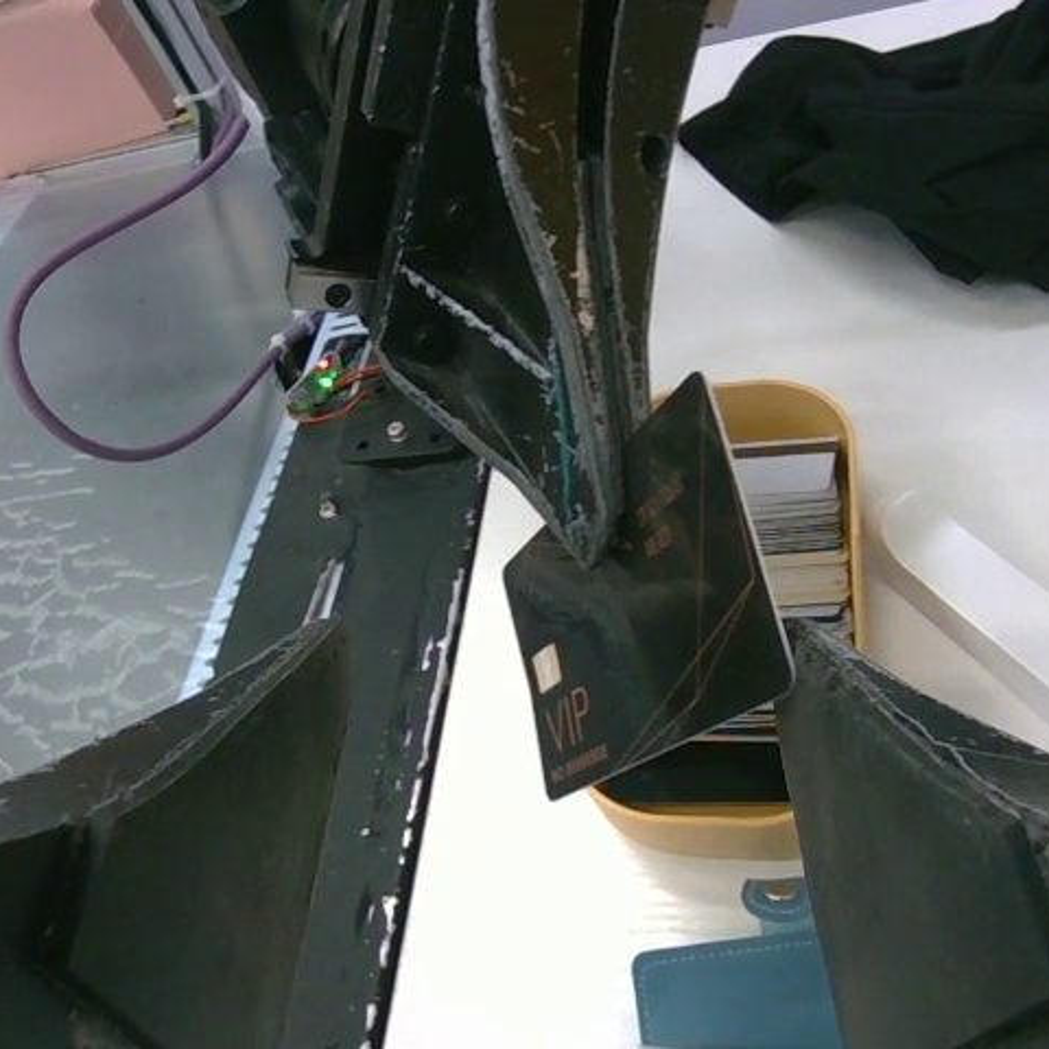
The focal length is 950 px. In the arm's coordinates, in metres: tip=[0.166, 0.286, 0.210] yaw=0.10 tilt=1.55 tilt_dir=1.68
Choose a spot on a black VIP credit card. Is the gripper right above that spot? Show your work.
Black VIP credit card: pixel (645, 632)
Going straight down, the gripper lands at: (600, 722)
Error right in the image ≈ 0.011 m
Error up in the image ≈ 0.009 m
Image right, in the arm's axes = (cos(yaw), sin(yaw)) = (cos(0.10), sin(0.10)) = (0.995, 0.100)
Image up, in the arm's axes = (-sin(yaw), cos(yaw)) = (-0.100, 0.995)
Move = error right × image right + error up × image up = 0.011 × (0.995, 0.100) + 0.009 × (-0.100, 0.995) = (0.010, 0.010) m
New position = tip + move = (0.166, 0.286) + (0.010, 0.010) = (0.176, 0.296) m
Distance to move = √(0.010² + 0.010²) = 0.014 m
Lined up (within 0.02 m)? 0.014 < 0.02, so yes
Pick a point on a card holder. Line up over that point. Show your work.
Card holder: pixel (711, 829)
Going straight down, the gripper lands at: (600, 722)
Error right in the image ≈ 0.006 m
Error up in the image ≈ 0.030 m (measured parallel to the ground, though from here the point appears below the landing spot)
Image right, in the arm's axes = (cos(yaw), sin(yaw)) = (cos(0.10), sin(0.10)) = (0.995, 0.100)
Image up, in the arm's axes = (-sin(yaw), cos(yaw)) = (-0.100, 0.995)
Move = error right × image right + error up × image up = 0.006 × (0.995, 0.100) + 0.030 × (-0.100, 0.995) = (0.003, 0.030) m
New position = tip + move = (0.166, 0.286) + (0.003, 0.030) = (0.169, 0.316) m
Distance to move = √(0.003² + 0.030²) = 0.030 m
Lined up to begin with (within 0.02 m)? 0.030 ≥ 0.02, so no
